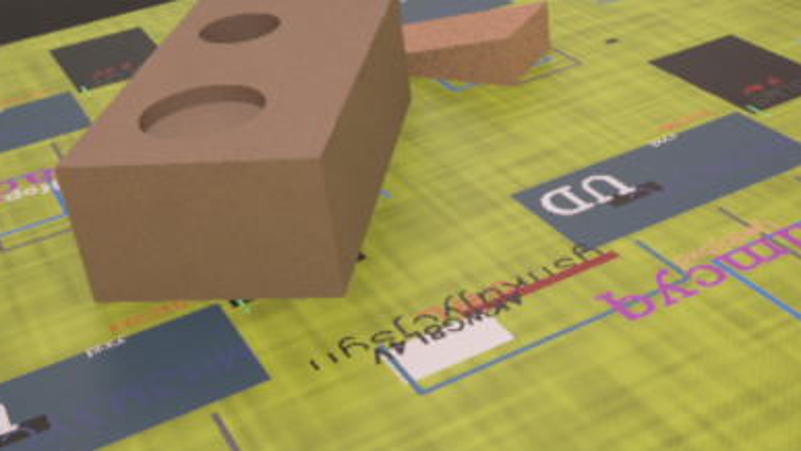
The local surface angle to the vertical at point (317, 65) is 90 deg.
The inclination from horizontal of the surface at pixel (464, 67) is 90 deg.
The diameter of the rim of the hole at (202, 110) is 0.04 metres.
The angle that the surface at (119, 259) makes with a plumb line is 0 deg.
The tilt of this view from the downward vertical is 60 deg.
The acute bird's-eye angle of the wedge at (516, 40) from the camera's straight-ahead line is 58 deg.
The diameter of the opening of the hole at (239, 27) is 0.03 metres.
